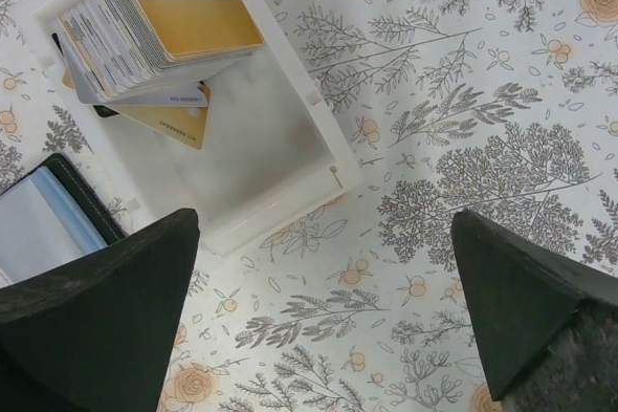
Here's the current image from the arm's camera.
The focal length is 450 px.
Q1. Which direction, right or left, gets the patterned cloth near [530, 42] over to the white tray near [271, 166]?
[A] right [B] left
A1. B

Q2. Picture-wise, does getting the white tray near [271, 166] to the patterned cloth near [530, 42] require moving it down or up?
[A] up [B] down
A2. A

